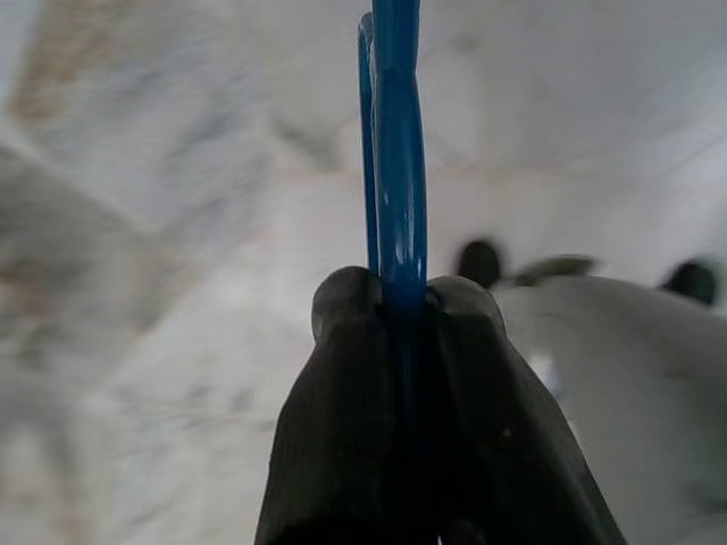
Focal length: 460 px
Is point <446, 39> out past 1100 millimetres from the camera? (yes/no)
No.
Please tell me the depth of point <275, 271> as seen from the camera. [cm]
67.1 centimetres.
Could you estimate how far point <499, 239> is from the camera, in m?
0.630 metres.
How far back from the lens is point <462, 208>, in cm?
63.1 centimetres.
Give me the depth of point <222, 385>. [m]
0.734 metres.
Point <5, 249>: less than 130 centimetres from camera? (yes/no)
Yes.
